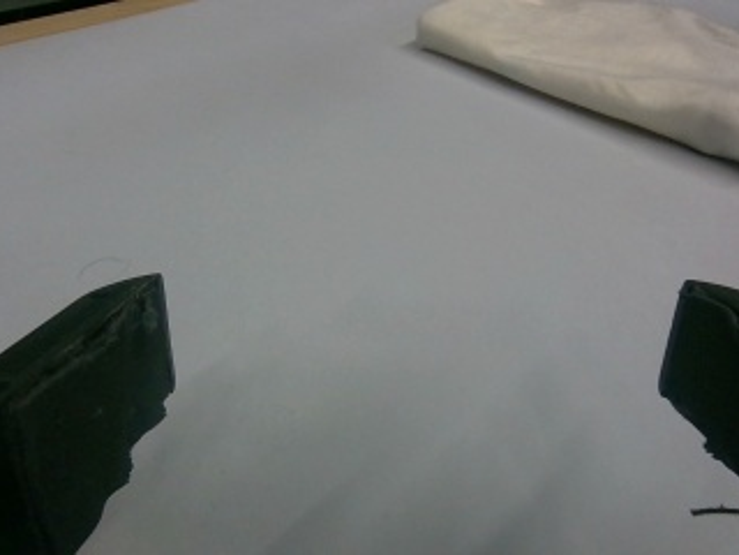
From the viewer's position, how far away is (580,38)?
0.305 m

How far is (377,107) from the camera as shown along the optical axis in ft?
0.881

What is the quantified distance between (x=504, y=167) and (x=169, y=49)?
0.740 feet

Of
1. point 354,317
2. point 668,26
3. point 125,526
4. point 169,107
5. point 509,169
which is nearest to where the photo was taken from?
point 125,526

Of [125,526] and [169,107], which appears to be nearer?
[125,526]

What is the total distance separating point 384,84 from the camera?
287 millimetres

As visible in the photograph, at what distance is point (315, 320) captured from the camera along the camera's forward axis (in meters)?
0.168

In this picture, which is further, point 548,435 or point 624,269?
point 624,269

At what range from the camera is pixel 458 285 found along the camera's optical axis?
179mm

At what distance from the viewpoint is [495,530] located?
12.4 centimetres

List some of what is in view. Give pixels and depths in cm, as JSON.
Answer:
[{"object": "garment", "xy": [629, 70], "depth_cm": 27.4}]

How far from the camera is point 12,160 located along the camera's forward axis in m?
0.227

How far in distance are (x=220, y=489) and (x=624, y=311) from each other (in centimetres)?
14.1

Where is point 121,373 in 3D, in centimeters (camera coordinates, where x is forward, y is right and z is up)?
(7.3, -3.6, -1.4)

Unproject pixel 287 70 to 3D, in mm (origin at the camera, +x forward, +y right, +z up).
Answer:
(297, -49, 123)

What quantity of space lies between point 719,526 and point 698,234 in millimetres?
119

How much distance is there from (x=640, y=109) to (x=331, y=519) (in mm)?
244

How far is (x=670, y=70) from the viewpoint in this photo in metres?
0.273
